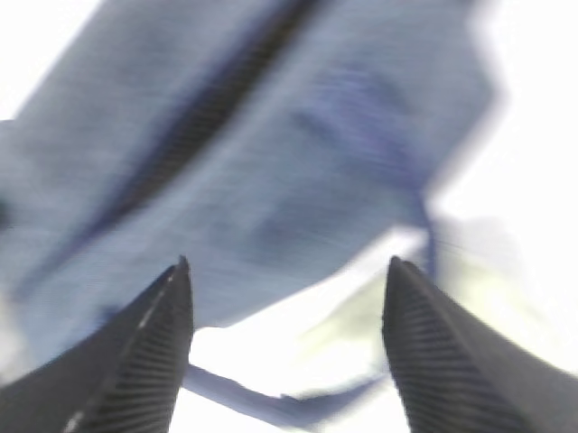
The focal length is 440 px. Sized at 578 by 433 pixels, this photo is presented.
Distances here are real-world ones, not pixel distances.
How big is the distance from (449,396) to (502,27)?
247 millimetres

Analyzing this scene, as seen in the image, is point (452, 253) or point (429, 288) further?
point (452, 253)

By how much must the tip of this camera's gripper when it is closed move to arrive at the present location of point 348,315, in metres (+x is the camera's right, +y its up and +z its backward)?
(0.034, -0.042, -0.139)

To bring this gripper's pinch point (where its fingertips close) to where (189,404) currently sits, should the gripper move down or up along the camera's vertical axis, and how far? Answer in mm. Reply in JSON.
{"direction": "down", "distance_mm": 127}

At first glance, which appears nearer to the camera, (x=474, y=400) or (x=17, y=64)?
(x=474, y=400)

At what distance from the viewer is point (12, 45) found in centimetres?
43.8

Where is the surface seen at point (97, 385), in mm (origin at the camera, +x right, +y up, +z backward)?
(-29, -28, -67)

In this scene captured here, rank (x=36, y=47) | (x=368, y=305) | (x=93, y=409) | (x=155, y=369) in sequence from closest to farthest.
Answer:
(x=93, y=409) → (x=155, y=369) → (x=368, y=305) → (x=36, y=47)

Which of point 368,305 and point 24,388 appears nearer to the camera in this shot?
point 24,388

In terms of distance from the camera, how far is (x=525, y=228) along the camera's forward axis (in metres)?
0.264

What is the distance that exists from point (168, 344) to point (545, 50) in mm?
261

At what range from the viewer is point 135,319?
0.292 feet

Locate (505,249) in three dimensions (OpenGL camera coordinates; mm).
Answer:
(128, -30, -267)

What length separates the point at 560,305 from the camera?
255 millimetres

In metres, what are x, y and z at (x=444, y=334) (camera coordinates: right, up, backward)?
(0.029, -0.025, -0.084)

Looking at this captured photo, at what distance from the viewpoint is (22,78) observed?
429mm

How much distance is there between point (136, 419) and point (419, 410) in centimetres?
5.8

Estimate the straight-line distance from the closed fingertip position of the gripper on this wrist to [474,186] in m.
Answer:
0.188

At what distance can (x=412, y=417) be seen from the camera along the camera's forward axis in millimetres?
101

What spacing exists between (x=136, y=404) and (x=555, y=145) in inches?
10.32

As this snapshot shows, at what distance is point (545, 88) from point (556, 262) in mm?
100

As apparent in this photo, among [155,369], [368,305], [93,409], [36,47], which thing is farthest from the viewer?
[36,47]

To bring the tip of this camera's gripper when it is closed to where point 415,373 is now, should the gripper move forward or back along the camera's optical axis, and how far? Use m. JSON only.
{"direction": "back", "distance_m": 0.024}

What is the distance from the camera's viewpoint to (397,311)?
0.350ft

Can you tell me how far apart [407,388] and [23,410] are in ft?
0.253

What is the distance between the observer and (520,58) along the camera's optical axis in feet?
0.848

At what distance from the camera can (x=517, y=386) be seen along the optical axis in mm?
67
